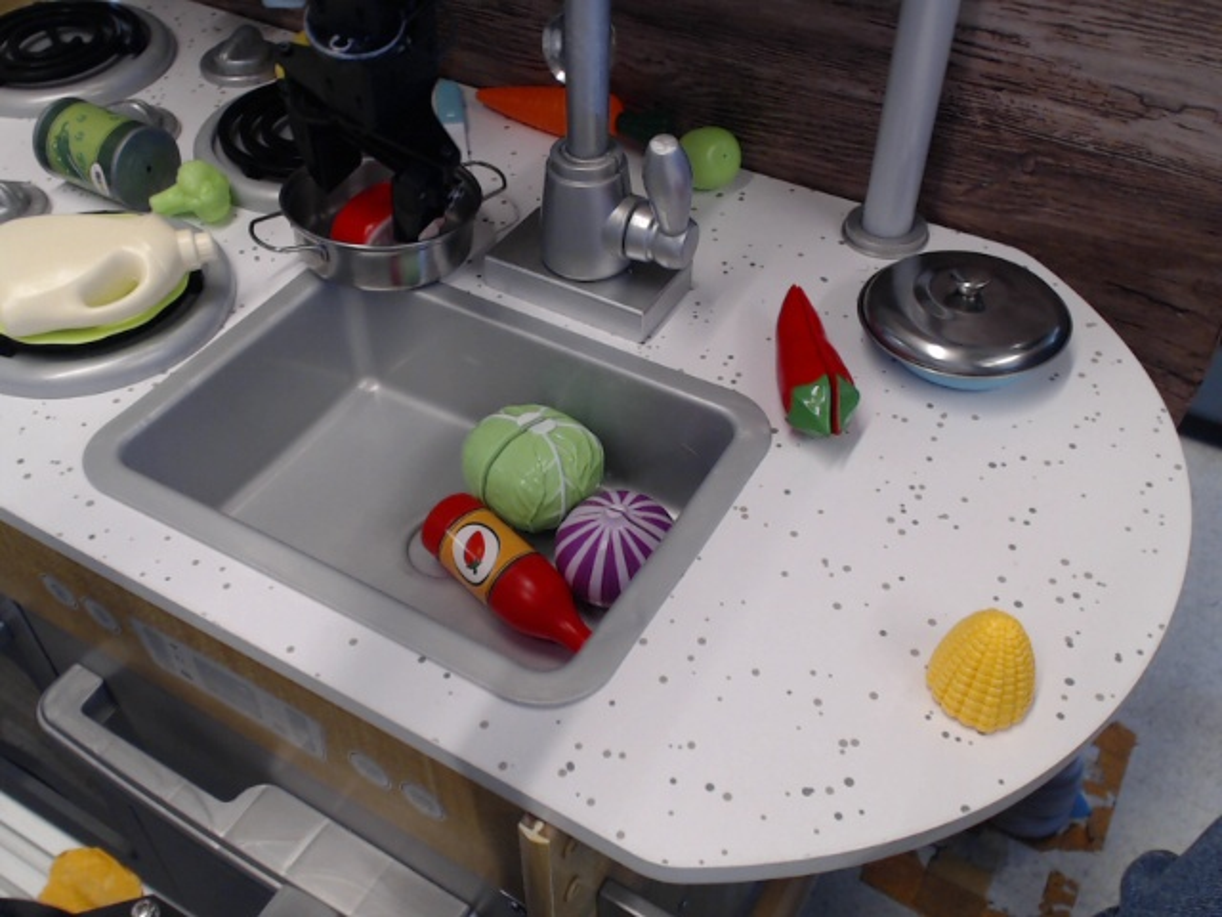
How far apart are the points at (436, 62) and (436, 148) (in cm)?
4.1
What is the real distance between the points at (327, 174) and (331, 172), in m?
0.003
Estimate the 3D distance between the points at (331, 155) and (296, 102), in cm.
3.9
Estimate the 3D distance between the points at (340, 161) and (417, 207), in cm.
7.4
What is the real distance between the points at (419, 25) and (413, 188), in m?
0.07
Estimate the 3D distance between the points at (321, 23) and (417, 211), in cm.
9.3
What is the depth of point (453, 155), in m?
0.51
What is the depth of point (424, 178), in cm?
51.7
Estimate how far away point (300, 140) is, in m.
0.55
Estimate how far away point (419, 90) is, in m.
0.52
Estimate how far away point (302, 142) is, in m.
0.55
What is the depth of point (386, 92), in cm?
49.6
